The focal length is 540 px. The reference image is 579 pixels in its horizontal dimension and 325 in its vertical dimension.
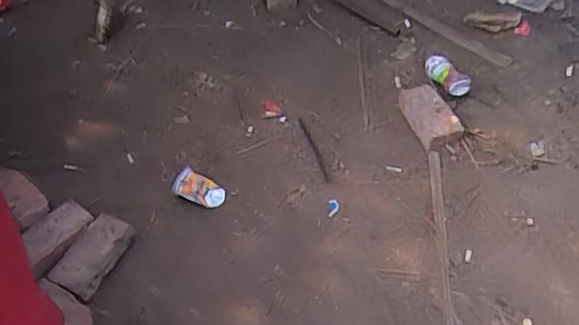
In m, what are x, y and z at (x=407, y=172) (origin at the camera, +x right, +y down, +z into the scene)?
(0.243, 0.021, 1.106)

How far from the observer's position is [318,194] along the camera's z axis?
1098mm

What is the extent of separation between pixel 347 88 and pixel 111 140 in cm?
57.8

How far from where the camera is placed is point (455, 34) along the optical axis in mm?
1418

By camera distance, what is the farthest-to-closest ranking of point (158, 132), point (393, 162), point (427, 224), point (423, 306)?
1. point (158, 132)
2. point (393, 162)
3. point (427, 224)
4. point (423, 306)

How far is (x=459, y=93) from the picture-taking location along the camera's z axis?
1243mm

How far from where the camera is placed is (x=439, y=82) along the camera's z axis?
1.252 meters

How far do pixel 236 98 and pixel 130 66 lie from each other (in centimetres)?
34.2

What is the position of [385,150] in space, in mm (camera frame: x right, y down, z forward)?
(208, -25, 1157)

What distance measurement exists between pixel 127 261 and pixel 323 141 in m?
0.486

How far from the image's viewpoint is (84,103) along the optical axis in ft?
4.611

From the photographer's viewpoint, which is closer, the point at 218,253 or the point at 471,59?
the point at 218,253

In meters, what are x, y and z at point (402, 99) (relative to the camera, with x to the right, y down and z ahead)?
(0.263, -0.147, 1.248)

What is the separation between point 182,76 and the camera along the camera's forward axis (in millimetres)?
1385

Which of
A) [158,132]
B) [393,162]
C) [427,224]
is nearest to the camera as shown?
[427,224]

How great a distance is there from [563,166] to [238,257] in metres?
0.709

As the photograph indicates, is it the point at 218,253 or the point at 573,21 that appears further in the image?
the point at 573,21

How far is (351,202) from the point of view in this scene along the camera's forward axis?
108.0 centimetres

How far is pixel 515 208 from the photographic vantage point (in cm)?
106.3

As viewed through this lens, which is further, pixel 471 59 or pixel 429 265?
pixel 471 59

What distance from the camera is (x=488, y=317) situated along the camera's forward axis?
922 millimetres

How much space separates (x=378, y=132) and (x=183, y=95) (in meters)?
0.503

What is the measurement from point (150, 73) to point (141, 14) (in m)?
0.265
